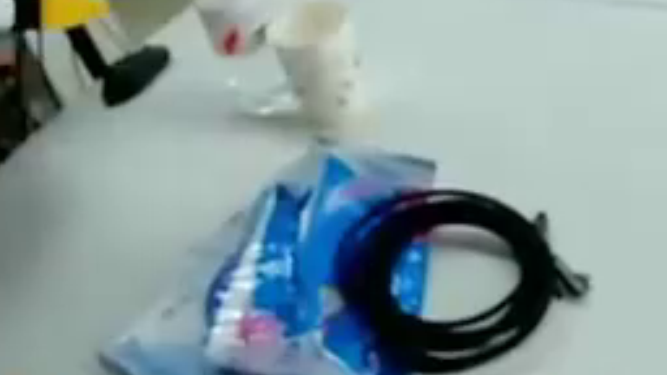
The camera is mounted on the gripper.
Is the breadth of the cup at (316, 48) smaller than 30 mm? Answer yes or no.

No.

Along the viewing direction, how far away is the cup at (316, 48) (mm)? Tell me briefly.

The estimated depth of the cup at (316, 48) from the camera is 391 mm.

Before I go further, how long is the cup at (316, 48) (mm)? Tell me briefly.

In the real world, the longest dimension of the cup at (316, 48) is about 98 mm.

